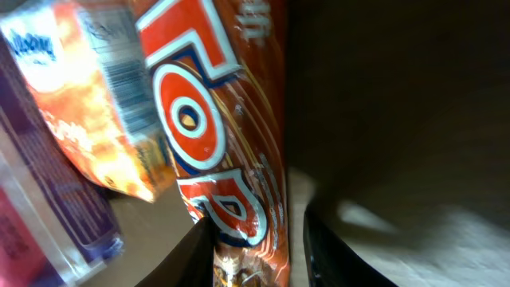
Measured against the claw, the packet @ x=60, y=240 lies left.
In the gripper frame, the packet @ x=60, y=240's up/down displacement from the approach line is 1.3 cm down.
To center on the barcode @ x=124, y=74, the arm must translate left.
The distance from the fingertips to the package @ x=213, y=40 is 6.8 cm.
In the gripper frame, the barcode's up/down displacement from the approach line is 5.5 cm up.
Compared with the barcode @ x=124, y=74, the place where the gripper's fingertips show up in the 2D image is lower.
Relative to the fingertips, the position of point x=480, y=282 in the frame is lower.
